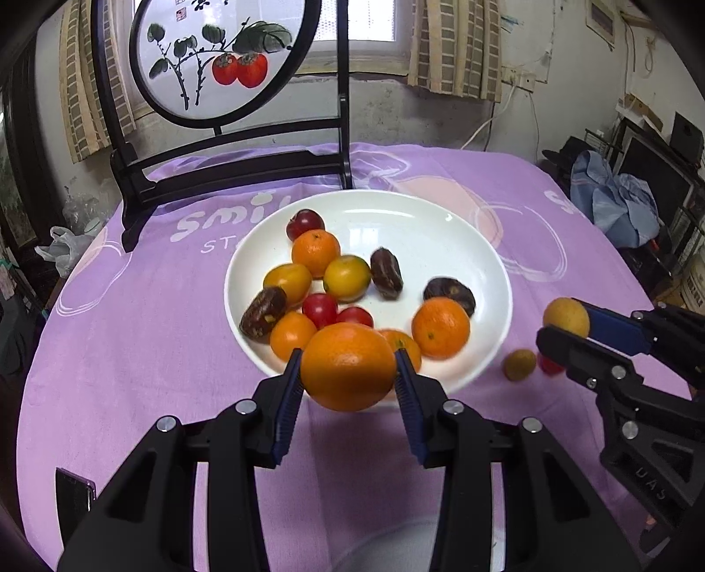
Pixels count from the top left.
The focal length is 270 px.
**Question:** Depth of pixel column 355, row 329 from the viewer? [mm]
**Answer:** 102 mm.

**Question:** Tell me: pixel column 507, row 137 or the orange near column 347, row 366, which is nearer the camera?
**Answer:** The orange near column 347, row 366.

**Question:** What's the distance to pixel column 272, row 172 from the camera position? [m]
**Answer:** 0.35 m.

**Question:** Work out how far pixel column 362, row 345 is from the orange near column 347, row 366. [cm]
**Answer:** 1 cm.

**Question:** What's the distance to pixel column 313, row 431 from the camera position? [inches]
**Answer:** 7 in.

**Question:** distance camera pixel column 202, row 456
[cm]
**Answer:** 6 cm.

